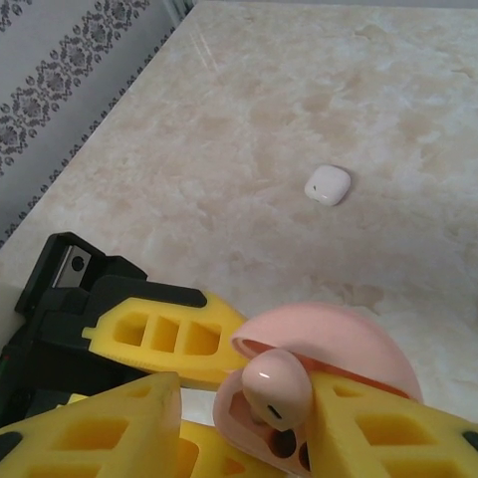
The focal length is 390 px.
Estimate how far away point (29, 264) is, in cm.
56.2
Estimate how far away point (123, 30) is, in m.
0.722
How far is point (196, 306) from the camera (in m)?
0.122
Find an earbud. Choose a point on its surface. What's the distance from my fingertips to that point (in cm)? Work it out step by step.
Where the fingertips would meet: at (242, 391), depth: about 9.3 cm
Earbud: at (276, 382), depth: about 7.6 cm
Ahead = object depth - fingertip depth = 7.6 - 9.3 = -1.7 cm
Right of the fingertips: about 0.6 cm
Down from the fingertips: about -0.8 cm
Distance = sqrt(ahead^2 + right^2 + down^2) = sqrt((-1.7)^2 + 0.6^2 + (-0.8)^2) = 2.0 cm
